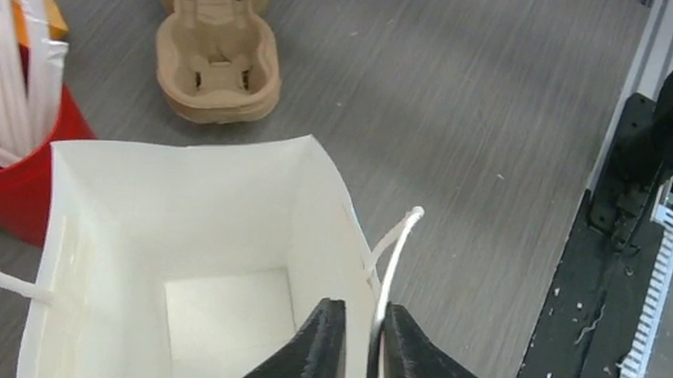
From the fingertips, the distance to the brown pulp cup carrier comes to 16.9 in.
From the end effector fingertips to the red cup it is 12.6 in.
